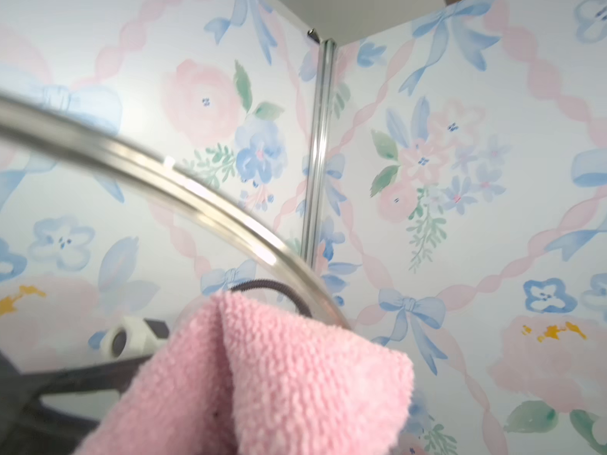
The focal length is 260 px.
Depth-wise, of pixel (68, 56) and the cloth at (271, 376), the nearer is the cloth at (271, 376).
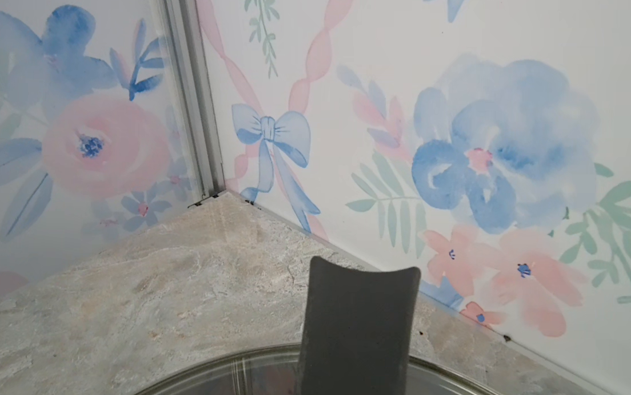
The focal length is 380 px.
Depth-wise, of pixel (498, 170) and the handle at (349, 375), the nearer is the handle at (349, 375).
